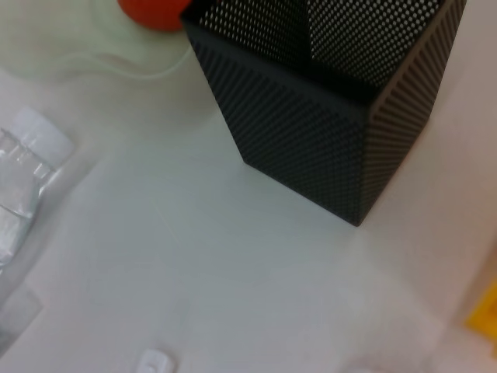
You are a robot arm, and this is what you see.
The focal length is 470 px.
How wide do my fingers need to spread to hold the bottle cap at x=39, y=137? My estimate is 0.021 metres.
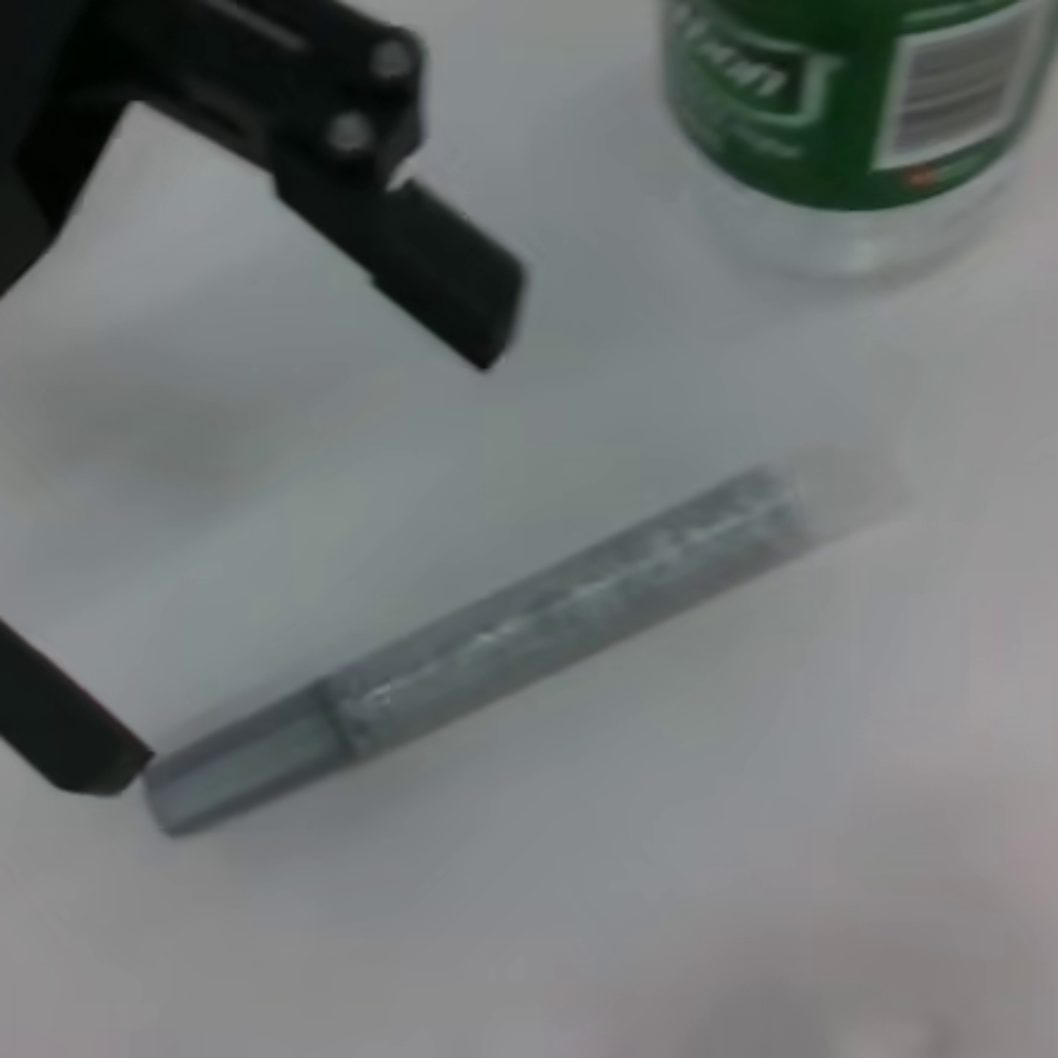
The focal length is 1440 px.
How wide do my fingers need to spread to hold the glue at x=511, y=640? My estimate is 0.015 metres.
